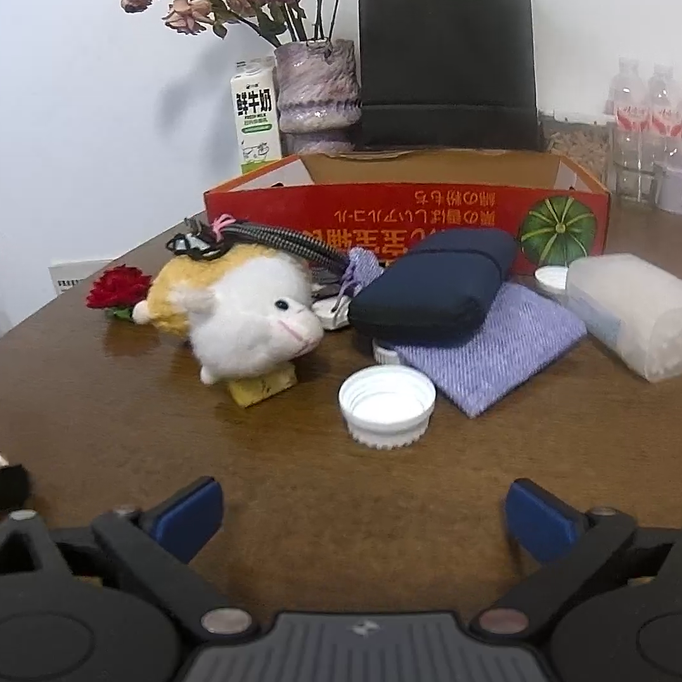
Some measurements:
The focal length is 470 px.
[INFO] true width of the white cap: 4 cm.
[INFO] est. distance the plush at x=240, y=314 to the white cap at x=387, y=407: 8 cm.
